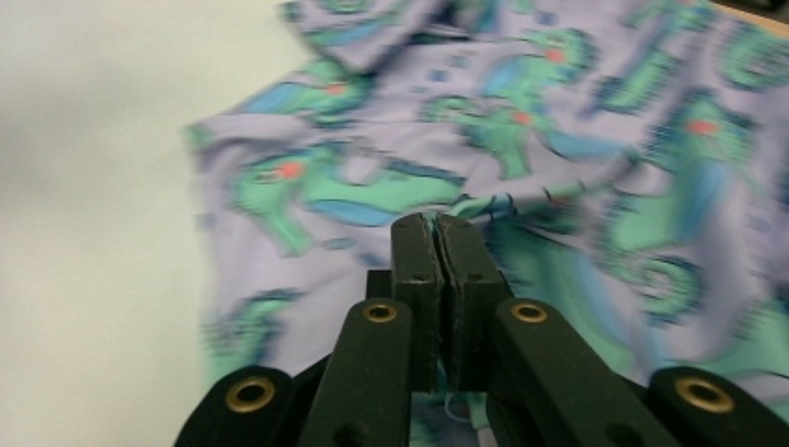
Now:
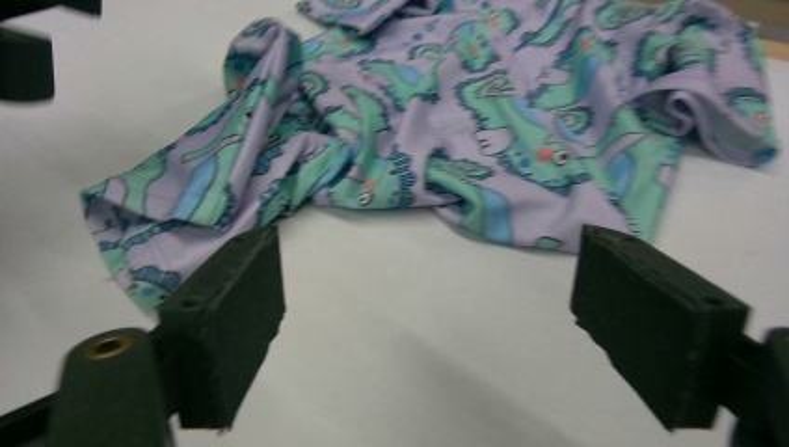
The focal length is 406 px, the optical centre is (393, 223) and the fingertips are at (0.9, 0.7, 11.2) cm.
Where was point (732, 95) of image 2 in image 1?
out of view
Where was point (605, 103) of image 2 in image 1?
[730, 278]
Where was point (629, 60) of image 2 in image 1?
[777, 167]
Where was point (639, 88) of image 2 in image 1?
[786, 239]
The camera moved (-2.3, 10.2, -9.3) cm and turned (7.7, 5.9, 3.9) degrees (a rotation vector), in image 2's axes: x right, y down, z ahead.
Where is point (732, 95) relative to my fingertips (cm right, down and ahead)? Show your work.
In image 1: out of view, so can't triangulate
Depth ≈ 23.4 cm
Right of the camera ≈ 19.7 cm
Down from the camera ≈ -7.4 cm
Offset = (right, down, depth) − fingertips = (19.7, -7.4, 23.4) − (0.9, 0.7, 11.2) = (18.8, -8.1, 12.2) cm
Would closing now pinch that exact spot? no
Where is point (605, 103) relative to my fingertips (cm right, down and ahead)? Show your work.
In image 1: (730, 278)
Lens distortion: small
Corrected for the turn = (730, 278) rotated by (-7.7, -5.9, -3.9) degrees = (676, 308)
Shift in y = 308 − 103 = 205 px
Pixels from centre = 308 − 223 = 85 px
Depth = (focal length × move down − pixels from centre × move ahead) / shift = (406 × 10.2 − 85 × (-9.3)) / 205 = (4141.2 − (-790.5)) / 205 = 4931.7 / 205 = 24.1 cm
Right of the camera = (x − centre x) × depth / focal length = (605 − 393) × 24.1 / 406 = 12.6 cm
Down from the camera = (y − centre y) × depth / focal length = (103 − 223) × 24.1 / 406 = -7.1 cm
Offset = (right, down, depth) − fingertips = (12.6, -7.1, 24.1) − (0.9, 0.7, 11.2) = (11.7, -7.8, 12.9) cm
Would closing now pinch that exact spot? no
